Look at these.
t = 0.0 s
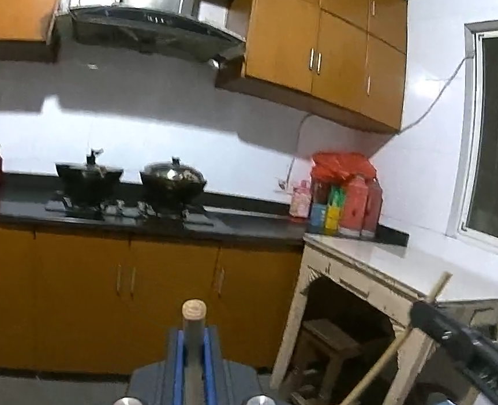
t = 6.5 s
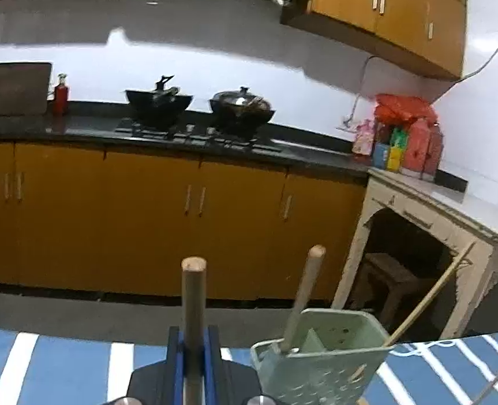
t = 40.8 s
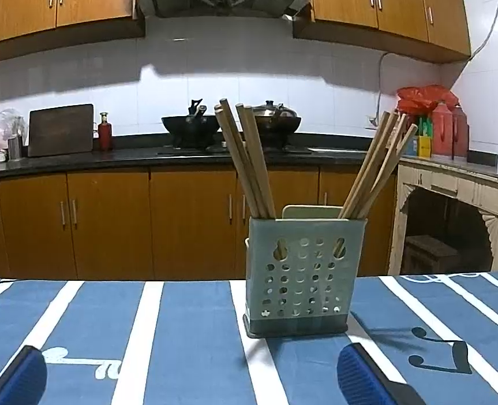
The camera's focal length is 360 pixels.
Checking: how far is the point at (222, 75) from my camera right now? Roughly 2.04 m.
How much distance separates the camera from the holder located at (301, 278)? Roughly 0.40 m.
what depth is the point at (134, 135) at Roughly 2.02 m.
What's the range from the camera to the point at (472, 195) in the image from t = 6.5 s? Roughly 1.83 m.
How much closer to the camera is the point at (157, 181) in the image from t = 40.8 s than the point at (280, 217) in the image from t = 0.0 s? 0.73 m.
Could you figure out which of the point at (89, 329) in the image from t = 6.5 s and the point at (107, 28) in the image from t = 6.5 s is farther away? The point at (107, 28) in the image from t = 6.5 s.
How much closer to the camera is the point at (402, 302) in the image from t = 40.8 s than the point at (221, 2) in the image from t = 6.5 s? 1.28 m.
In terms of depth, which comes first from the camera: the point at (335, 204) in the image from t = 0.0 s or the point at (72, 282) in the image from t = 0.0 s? The point at (72, 282) in the image from t = 0.0 s.
